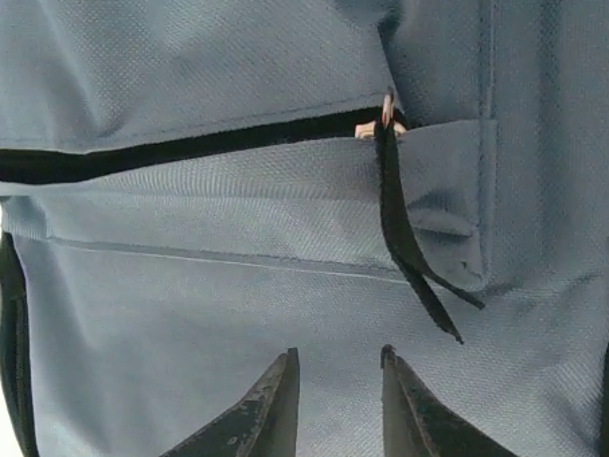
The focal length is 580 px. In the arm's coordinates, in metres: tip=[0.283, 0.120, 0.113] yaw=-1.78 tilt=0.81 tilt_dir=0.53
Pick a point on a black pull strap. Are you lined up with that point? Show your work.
Black pull strap: pixel (402, 231)
Going straight down, the gripper lands at: (380, 338)
Gap right in the image ≈ 0.013 m
Gap up in the image ≈ 0.034 m
Image right, in the arm's axes = (cos(yaw), sin(yaw)) = (cos(-1.78), sin(-1.78)) = (-0.208, -0.978)
Image up, in the arm's axes = (-sin(yaw), cos(yaw)) = (0.978, -0.208)
Move = gap right × image right + gap up × image up = 0.013 × (-0.208, -0.978) + 0.034 × (0.978, -0.208) = (0.031, -0.020) m
New position = tip + move = (0.283, 0.120) + (0.031, -0.020) = (0.314, 0.100) m
Distance to move = √(0.031² + (-0.020)²) = 0.037 m
Lined up (within 0.02 m)? 0.037 ≥ 0.02, so no
